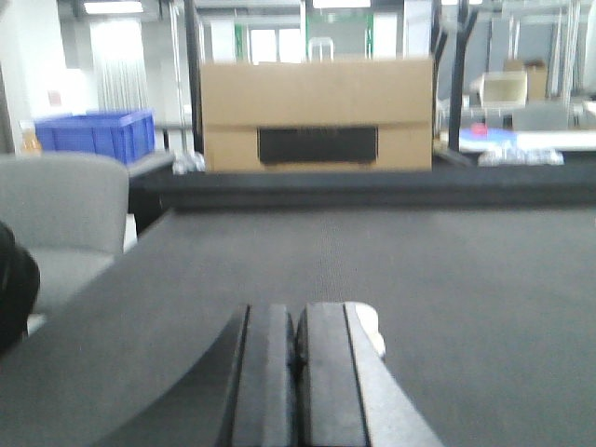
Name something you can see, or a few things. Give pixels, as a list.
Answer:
- belt (370, 326)

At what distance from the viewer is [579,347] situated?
416 millimetres

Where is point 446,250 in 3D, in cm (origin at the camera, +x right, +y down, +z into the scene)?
(22.9, 6.9, 66.3)

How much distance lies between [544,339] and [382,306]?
0.155 m

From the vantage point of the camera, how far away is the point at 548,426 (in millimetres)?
322

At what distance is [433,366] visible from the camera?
39.6cm

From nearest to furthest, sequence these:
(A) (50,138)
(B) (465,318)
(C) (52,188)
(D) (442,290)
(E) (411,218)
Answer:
(B) (465,318), (D) (442,290), (E) (411,218), (C) (52,188), (A) (50,138)

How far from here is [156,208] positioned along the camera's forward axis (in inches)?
39.28

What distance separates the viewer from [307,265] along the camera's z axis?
628 mm

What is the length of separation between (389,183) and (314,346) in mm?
819

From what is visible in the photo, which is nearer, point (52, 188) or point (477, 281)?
point (477, 281)

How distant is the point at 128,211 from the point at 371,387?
3.837 ft

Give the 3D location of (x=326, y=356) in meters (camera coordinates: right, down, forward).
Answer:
(0.007, 0.029, 0.087)

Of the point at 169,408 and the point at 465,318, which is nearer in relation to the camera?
the point at 169,408

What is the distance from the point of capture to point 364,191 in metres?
0.903

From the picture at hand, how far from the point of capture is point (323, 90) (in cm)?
88.5

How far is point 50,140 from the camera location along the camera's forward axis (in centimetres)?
147.2

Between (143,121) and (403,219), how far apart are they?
1123 millimetres
